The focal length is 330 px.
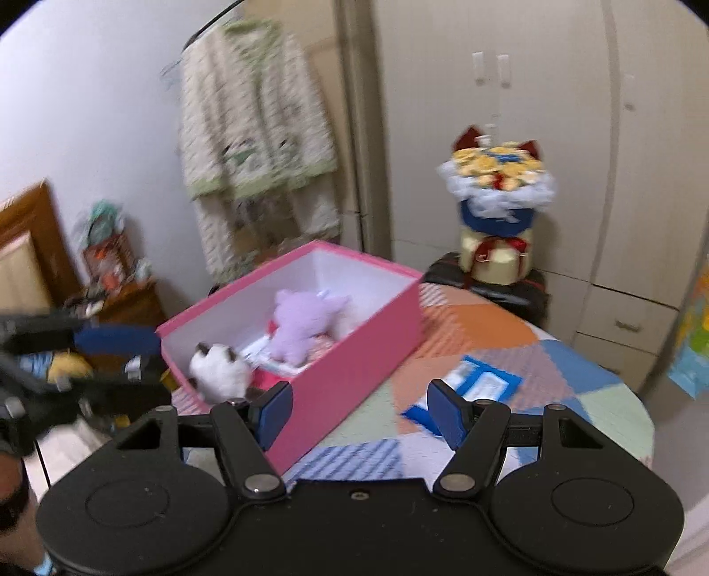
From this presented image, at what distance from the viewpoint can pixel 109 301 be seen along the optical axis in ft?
3.270

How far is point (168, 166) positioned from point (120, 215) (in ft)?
1.143

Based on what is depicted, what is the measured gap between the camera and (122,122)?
1024mm

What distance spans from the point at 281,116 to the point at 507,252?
881 mm

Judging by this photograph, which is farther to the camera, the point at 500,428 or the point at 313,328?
the point at 313,328

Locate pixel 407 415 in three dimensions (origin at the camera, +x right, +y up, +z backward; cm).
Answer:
(5.5, -11.2, -35.1)

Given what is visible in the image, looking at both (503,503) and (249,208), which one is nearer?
(503,503)

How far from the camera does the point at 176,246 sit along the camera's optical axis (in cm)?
149.3

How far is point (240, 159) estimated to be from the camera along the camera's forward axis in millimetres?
949

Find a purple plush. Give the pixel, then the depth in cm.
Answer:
(301, 326), 41.7 cm

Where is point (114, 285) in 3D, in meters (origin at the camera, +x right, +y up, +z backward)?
(-0.949, 0.108, -1.033)

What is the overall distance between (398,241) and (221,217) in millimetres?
637

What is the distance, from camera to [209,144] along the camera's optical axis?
0.855m

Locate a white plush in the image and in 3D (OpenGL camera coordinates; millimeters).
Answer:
[220, 367], at (-164, -65, -367)

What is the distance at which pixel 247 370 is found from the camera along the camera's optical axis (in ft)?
1.292

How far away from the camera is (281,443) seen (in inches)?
11.67

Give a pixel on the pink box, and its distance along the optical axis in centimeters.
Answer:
(355, 349), 33.6 centimeters

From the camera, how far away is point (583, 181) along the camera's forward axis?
0.704 metres

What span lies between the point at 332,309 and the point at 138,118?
4.833 feet

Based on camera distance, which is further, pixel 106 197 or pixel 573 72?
pixel 106 197
